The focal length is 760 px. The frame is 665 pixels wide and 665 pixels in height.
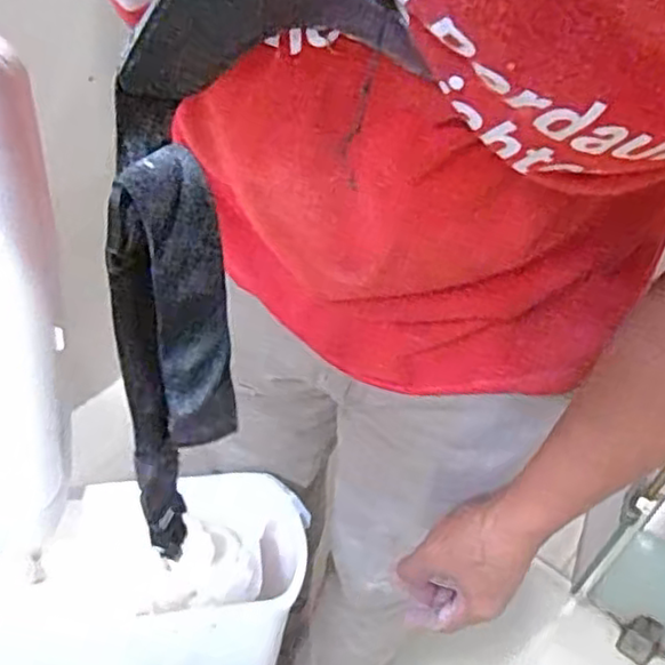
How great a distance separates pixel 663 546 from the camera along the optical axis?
1.06 m

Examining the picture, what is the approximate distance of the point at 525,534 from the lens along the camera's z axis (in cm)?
49.3

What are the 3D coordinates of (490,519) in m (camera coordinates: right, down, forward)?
(0.106, 0.126, 0.501)

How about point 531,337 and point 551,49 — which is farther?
point 531,337

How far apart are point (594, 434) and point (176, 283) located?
0.27m

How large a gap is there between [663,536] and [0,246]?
94.0 centimetres

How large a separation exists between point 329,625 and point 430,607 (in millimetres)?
311

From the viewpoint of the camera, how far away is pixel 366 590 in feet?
2.35

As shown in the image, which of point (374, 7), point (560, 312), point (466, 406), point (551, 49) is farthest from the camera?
point (466, 406)

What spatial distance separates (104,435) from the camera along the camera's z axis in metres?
0.75

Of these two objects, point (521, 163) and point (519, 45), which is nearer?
point (519, 45)

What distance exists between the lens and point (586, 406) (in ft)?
1.49

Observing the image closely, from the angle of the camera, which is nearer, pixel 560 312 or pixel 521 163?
pixel 521 163

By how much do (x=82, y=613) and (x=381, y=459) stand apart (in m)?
0.40

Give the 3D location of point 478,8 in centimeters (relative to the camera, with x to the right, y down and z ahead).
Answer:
(3.7, -8.2, 20.6)

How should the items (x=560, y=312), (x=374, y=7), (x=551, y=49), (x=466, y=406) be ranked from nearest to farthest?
(x=551, y=49)
(x=374, y=7)
(x=560, y=312)
(x=466, y=406)

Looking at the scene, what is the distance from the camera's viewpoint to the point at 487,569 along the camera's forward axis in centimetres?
51.0

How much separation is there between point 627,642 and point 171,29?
1.17 m

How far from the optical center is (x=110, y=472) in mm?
746

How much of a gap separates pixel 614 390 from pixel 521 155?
0.735ft

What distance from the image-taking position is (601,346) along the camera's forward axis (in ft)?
1.60

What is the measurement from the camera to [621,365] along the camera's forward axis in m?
0.44

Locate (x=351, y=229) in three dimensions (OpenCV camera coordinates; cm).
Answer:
(0.9, -4.8, 37.3)
